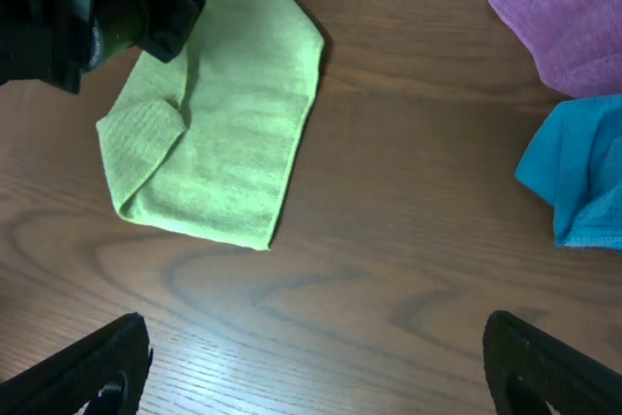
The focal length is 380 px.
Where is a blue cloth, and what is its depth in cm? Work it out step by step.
Pixel: (603, 164)
Endpoints: (602, 97), (602, 246)
Size in pixels = 246 − 97 = 149 px
Physical size ≈ 11.9 cm
Distance = focal length × physical size / size in pixels = 380 × 11.9 / 149 = 30.3 cm
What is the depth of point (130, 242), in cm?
40.3
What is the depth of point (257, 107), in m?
0.409
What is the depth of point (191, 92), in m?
0.428
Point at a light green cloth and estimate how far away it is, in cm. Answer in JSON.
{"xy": [200, 128], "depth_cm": 41.5}
